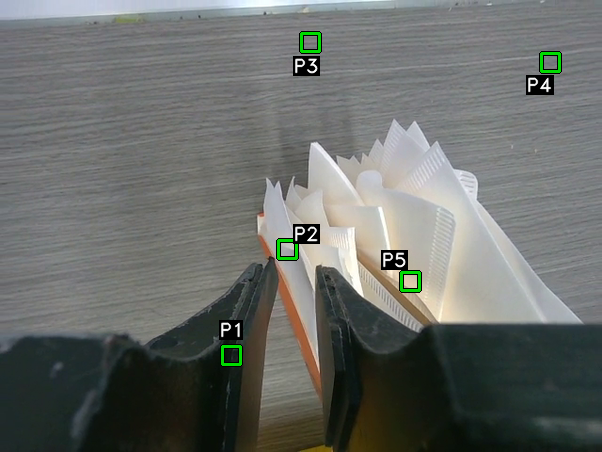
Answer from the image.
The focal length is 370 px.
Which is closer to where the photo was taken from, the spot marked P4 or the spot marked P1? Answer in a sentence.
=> Of the spot marked P4 and the spot marked P1, the lower depth value goes to the spot marked P1.
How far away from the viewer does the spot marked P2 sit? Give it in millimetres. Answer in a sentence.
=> Looking through the camera, the spot marked P2 is about 173 millimeters away.
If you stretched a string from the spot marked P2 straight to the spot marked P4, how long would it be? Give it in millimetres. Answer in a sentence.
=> In the real scene, the spot marked P2 and the spot marked P4 are separated by 272 millimeters, point to point.
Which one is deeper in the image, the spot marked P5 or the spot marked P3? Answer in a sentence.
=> From the camera's viewpoint, the farther of the spot marked P3 and the spot marked P5 is the spot marked P3.
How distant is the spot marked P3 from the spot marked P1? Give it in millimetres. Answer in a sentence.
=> From the spot marked P1 to the spot marked P3 it is 248 millimeters.
